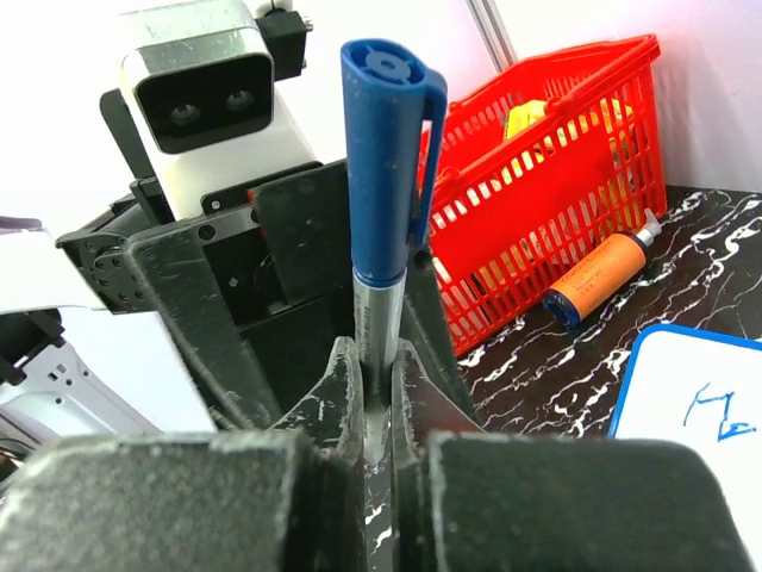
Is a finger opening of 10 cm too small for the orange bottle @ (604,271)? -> No
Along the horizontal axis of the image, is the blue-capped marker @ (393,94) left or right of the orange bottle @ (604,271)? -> Left
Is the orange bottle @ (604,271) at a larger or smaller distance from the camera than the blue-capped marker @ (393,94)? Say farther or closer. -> Farther
